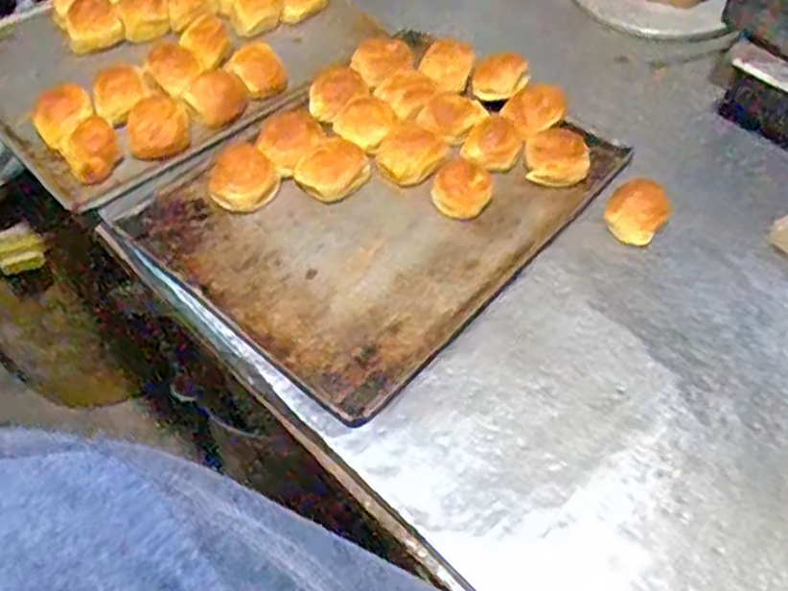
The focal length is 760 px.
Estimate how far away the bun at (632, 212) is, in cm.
76.4
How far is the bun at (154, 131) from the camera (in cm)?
80.2
